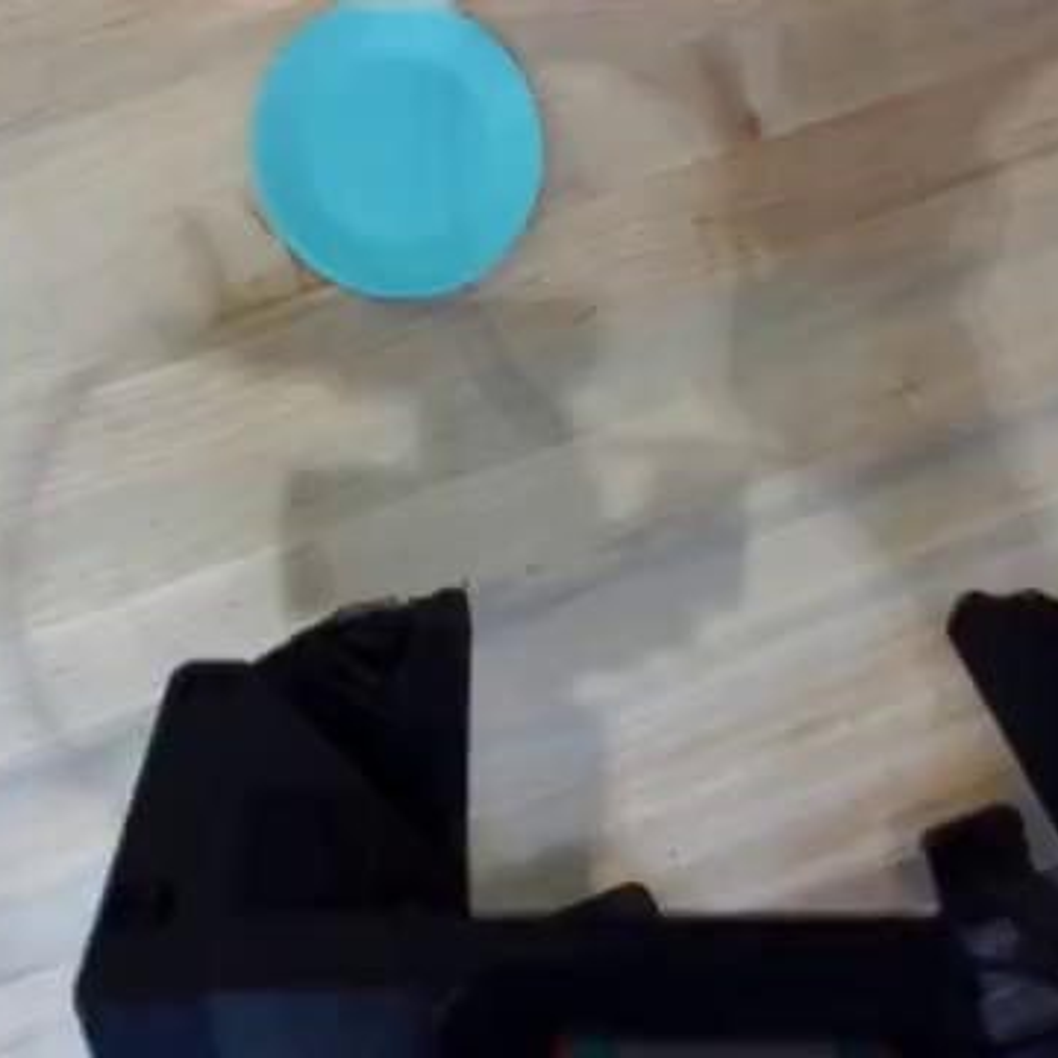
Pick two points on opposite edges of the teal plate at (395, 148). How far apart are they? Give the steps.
Real size ≈ 11.5 cm
Edges: (251, 149), (542, 149)
Size in the image = 542 - 251 = 291 px
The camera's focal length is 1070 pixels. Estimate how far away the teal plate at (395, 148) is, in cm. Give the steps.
Distance from the camera = focal length · real size / size in the image = 1070 · 11.5 / 291 = 42.3 cm
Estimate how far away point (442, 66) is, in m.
0.425
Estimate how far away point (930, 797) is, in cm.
49.5
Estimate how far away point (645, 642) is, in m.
0.470
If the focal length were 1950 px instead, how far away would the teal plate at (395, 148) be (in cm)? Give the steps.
Distance from the camera = focal length · real size / size in the image = 1950 · 11.5 / 291 = 77.1 cm
